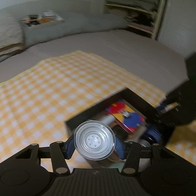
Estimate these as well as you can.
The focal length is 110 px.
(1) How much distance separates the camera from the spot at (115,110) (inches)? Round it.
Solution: 12
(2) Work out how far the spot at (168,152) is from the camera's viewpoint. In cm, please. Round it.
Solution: 7
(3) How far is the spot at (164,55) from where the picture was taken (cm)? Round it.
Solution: 82
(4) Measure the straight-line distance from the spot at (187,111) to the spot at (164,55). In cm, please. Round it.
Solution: 87
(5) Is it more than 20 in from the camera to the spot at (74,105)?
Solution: no
